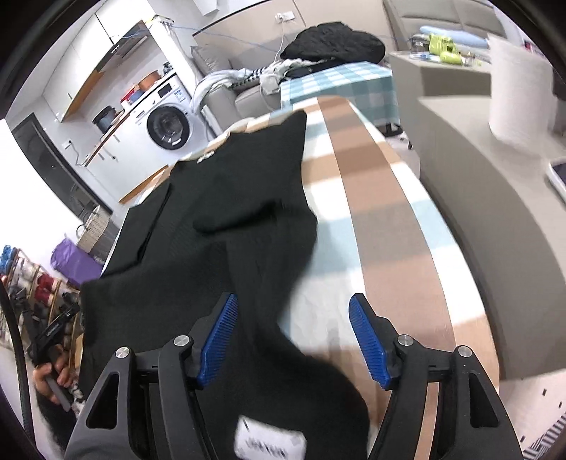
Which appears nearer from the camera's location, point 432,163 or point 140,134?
point 432,163

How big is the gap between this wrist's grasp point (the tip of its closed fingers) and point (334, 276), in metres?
0.075

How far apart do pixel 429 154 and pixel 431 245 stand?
0.673 ft

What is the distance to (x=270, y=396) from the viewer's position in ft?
0.477

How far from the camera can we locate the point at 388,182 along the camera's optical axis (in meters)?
0.233

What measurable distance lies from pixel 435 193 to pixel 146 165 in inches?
115.97

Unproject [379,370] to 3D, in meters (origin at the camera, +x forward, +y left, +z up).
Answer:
(0.067, -0.034, -0.048)

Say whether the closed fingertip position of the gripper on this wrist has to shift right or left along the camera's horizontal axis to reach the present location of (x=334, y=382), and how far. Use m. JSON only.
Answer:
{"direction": "right", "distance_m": 0.032}

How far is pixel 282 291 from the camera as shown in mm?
195

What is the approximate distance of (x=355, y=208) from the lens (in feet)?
0.751

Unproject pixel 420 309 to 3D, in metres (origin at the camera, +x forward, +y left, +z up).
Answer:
(0.145, -0.104, -0.051)

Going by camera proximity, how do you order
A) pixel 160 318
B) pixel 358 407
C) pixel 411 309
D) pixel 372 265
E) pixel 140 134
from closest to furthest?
pixel 358 407
pixel 411 309
pixel 372 265
pixel 160 318
pixel 140 134

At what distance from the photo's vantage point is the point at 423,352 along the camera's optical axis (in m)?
0.064

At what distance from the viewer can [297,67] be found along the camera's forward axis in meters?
1.279

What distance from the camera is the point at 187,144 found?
6.559 feet

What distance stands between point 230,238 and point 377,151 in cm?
23.4

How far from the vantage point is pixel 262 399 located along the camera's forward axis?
14.5 centimetres

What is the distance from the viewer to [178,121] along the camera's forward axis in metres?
1.741

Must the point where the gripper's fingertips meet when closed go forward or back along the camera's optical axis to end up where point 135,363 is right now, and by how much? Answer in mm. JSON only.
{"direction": "back", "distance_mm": 68}

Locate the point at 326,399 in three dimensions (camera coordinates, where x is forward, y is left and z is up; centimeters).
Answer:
(13.1, -2.7, -11.6)

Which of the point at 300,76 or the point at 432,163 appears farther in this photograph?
the point at 300,76

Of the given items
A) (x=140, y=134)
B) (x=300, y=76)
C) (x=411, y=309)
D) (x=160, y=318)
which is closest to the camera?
(x=411, y=309)

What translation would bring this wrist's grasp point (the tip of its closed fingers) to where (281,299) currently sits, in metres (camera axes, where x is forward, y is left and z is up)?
(0.062, 0.009, -0.013)

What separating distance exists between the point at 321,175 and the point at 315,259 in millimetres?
134

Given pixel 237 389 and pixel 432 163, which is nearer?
pixel 237 389

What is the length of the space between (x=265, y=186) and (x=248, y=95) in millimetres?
1718

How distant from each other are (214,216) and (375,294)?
0.238 meters
